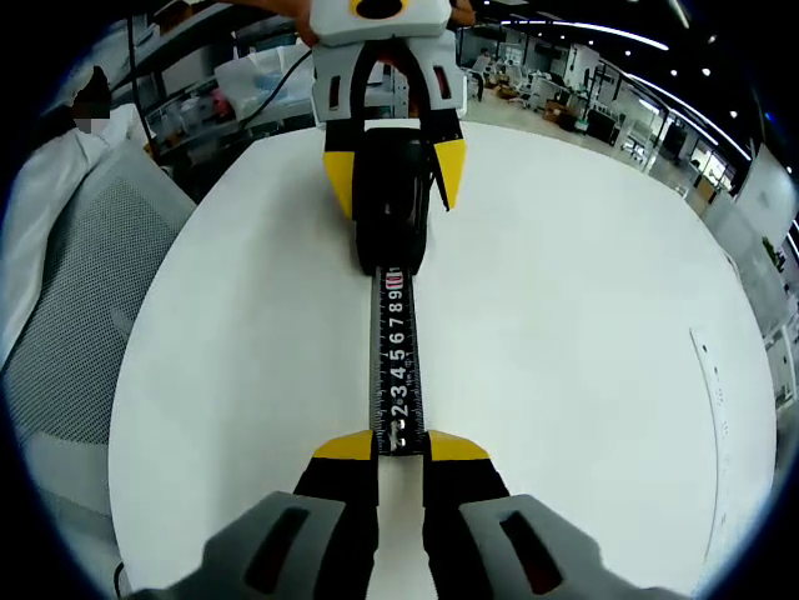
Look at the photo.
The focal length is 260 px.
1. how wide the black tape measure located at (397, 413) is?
0.023 m
